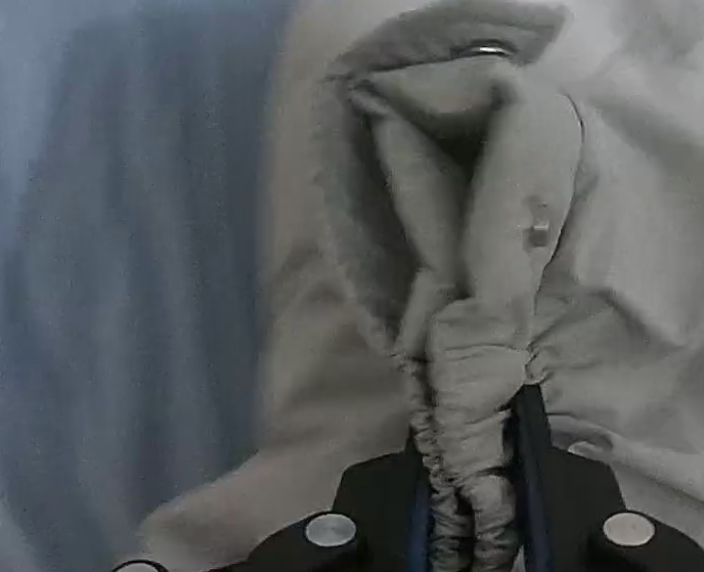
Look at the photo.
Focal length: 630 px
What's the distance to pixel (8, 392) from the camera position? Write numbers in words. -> Nineteen centimetres
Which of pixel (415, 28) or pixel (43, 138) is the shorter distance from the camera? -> Pixel (415, 28)
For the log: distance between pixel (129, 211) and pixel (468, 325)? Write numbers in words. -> Sixteen centimetres
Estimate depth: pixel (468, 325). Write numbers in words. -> Eleven centimetres
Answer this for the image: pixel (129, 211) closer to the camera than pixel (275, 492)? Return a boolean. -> False
